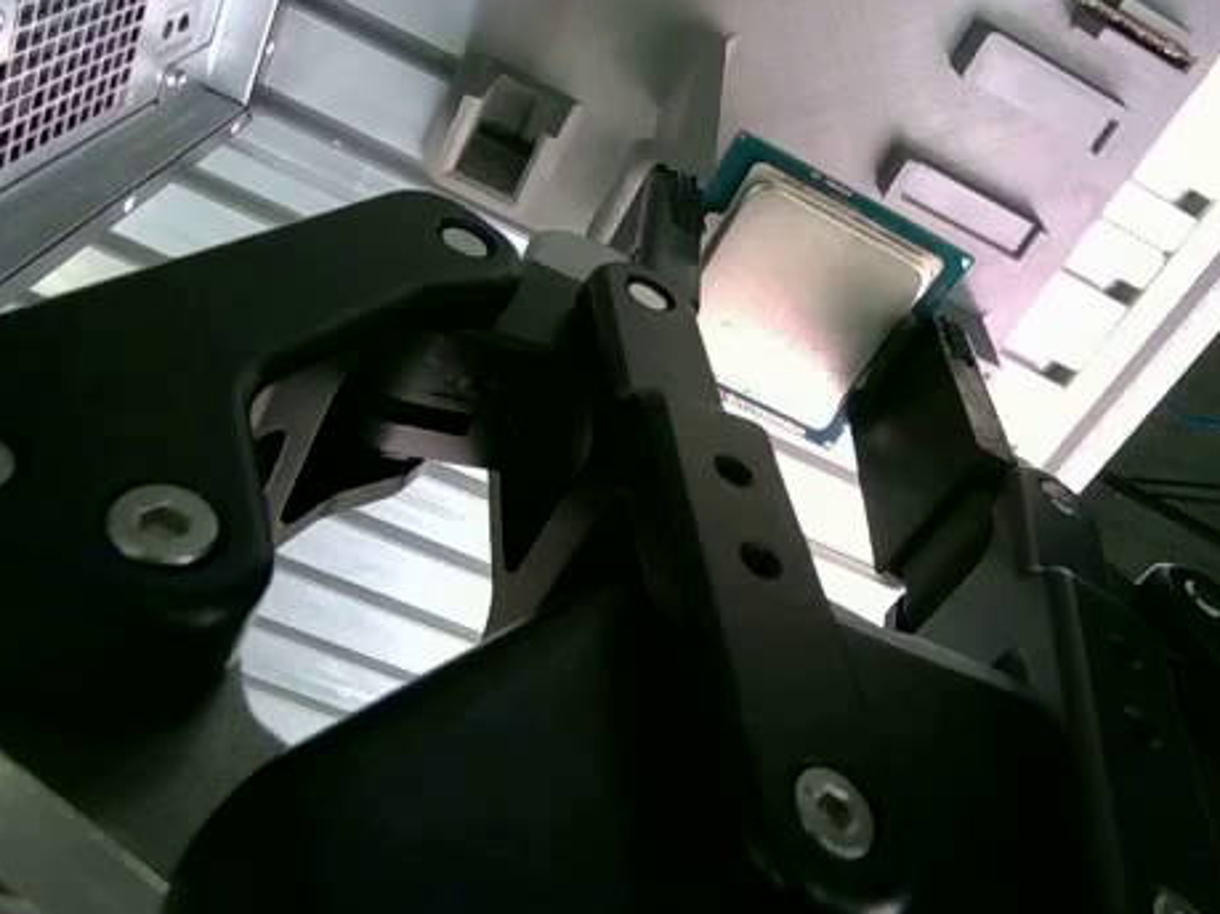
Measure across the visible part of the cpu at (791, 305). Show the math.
Real size ~ 3.5 cm
Opposite edges: (739, 397), (857, 193)
Size in the image = sqrt((857 - 739)**2 + (397 - 193)**2) = 236 px
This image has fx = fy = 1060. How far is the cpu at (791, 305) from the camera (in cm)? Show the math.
Depth = focal length * real size / size in the image = 1060 * 3.5 / 236 = 15.7 cm
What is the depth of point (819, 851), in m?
0.062
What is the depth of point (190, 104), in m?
0.330
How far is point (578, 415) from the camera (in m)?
0.106
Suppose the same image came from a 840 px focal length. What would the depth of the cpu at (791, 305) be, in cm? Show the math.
Depth = focal length * real size / size in the image = 840 * 3.5 / 236 = 12.5 cm
